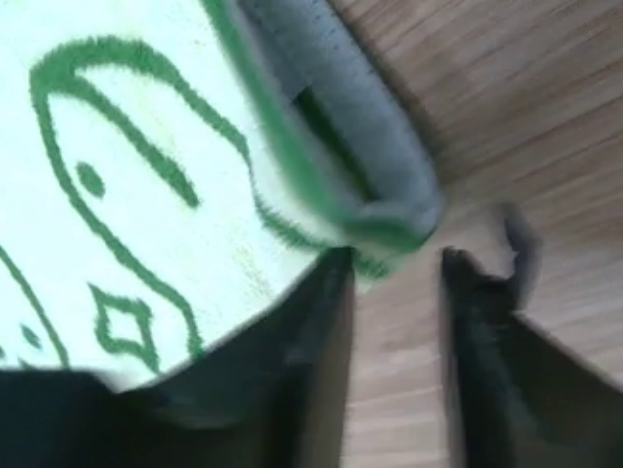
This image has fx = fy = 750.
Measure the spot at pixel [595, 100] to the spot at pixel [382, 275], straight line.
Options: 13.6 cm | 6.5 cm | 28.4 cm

6.5 cm

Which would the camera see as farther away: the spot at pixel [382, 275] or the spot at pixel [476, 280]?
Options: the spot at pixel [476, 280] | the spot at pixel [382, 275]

the spot at pixel [382, 275]

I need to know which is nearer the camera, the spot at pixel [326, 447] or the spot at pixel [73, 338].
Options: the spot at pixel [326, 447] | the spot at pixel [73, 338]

the spot at pixel [326, 447]

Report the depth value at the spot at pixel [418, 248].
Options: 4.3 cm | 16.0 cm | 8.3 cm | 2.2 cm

16.0 cm

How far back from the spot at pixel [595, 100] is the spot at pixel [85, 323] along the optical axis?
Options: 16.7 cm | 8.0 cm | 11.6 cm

16.7 cm

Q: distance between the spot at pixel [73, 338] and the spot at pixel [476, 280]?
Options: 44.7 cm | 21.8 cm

21.8 cm

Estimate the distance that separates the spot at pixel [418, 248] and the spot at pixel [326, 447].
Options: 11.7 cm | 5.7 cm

5.7 cm

